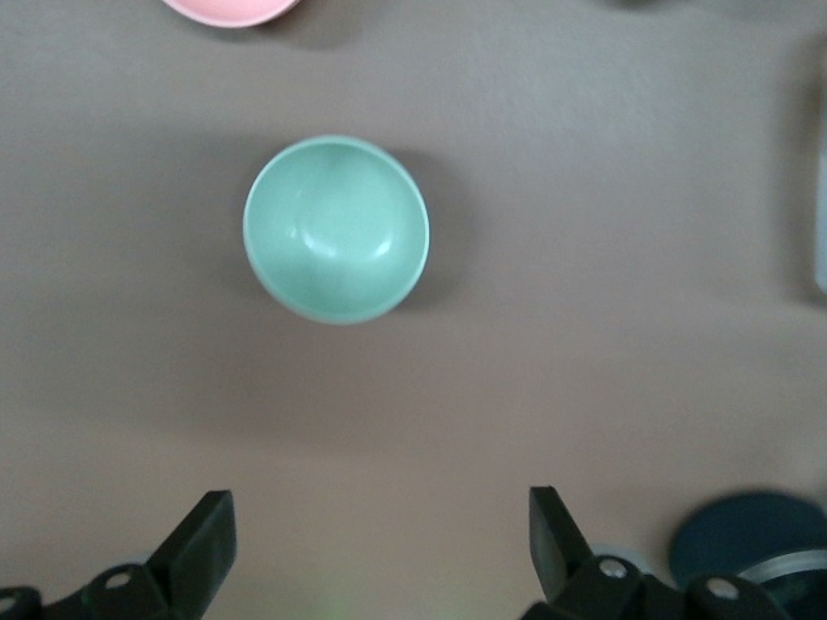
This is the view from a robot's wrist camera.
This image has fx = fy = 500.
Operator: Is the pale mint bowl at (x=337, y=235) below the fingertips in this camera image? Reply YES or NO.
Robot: NO
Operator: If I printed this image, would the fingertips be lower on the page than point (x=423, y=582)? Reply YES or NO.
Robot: NO
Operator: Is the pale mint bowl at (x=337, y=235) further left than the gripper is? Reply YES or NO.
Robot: YES
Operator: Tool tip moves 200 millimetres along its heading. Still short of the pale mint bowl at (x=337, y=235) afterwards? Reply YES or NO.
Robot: YES
